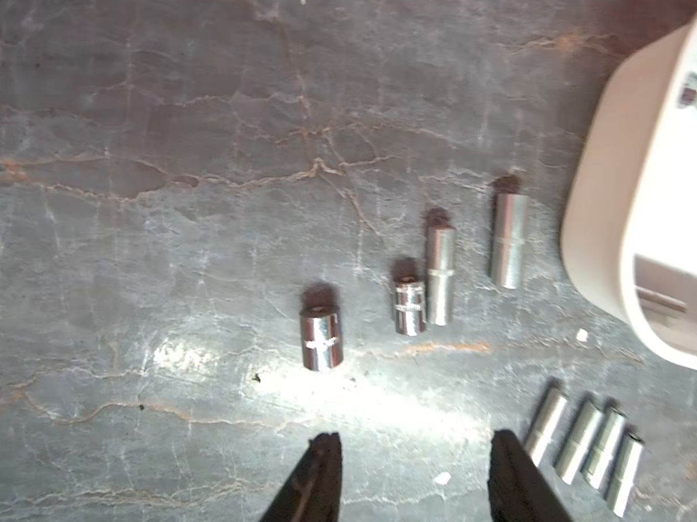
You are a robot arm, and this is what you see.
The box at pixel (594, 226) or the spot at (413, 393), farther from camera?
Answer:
the spot at (413, 393)
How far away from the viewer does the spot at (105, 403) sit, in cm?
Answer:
approximately 20.5 cm
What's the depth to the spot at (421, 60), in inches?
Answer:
approximately 7.3 in
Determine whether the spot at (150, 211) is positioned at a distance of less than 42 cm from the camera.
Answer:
yes
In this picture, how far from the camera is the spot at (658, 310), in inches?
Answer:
approximately 8.3 in
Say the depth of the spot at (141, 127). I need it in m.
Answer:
approximately 0.184 m
